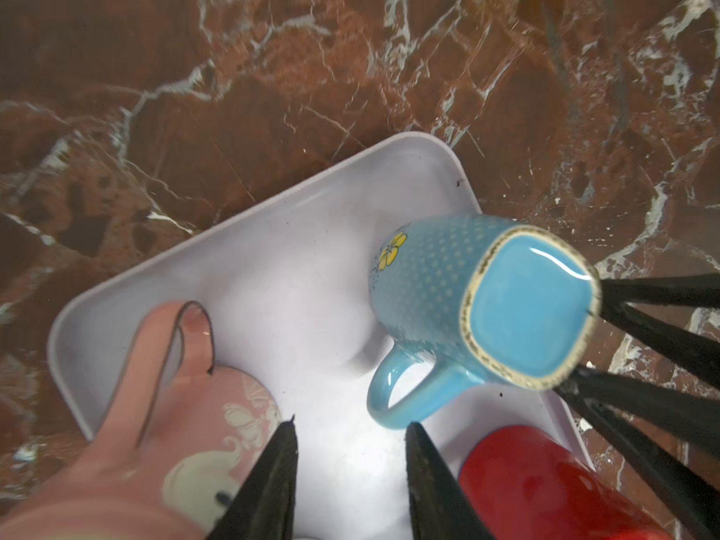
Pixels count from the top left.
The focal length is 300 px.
Sliding the blue mug at column 439, row 280 toward the pink ghost-patterned mug at column 159, row 444? Push it left or right, as the camera sees it?
left
If the picture were reflected across its vertical centre line, is the blue mug at column 439, row 280 then to the left or right of the pink ghost-patterned mug at column 159, row 444?
left
Going from the top of the image toward the bottom, which do you get to later: the blue mug at column 439, row 280 or the pink ghost-patterned mug at column 159, row 444?
the pink ghost-patterned mug
